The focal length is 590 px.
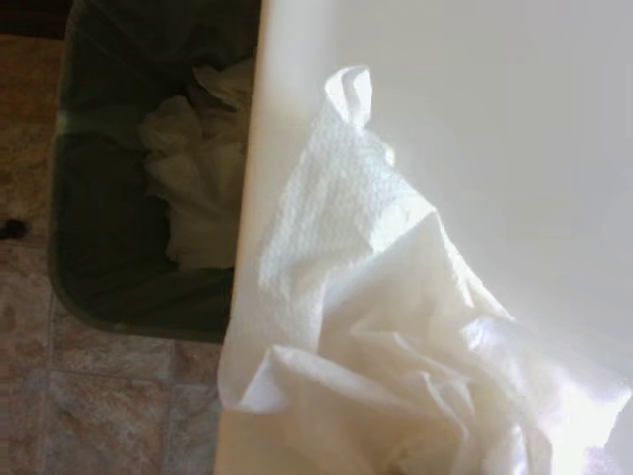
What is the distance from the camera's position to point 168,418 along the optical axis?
0.975 metres

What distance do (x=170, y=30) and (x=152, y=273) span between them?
0.958 feet

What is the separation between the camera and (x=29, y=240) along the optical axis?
977 mm

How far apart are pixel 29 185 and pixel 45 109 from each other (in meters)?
0.127

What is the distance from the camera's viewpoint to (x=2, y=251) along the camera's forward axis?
0.978 metres

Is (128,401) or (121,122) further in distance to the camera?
(128,401)

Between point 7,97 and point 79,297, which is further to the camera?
point 7,97

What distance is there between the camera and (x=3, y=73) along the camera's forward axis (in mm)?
978

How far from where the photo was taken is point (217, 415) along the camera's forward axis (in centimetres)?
97.5

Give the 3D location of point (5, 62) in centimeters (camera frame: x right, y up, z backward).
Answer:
(-52.3, 29.2, -97.7)

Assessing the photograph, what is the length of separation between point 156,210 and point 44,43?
0.407 meters

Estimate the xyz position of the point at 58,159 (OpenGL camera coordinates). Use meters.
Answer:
(-0.265, 0.081, -0.595)

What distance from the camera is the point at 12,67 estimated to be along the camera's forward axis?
977 millimetres

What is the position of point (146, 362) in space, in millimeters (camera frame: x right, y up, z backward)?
(-291, -199, -975)

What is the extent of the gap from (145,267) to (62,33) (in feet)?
1.572

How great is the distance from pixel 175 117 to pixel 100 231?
0.617 feet

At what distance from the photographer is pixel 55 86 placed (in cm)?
97.7

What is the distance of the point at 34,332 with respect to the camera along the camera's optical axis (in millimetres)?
976

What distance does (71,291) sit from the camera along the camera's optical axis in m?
0.605

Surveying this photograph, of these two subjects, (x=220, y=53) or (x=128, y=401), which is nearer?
(x=220, y=53)

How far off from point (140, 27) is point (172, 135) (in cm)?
15.1
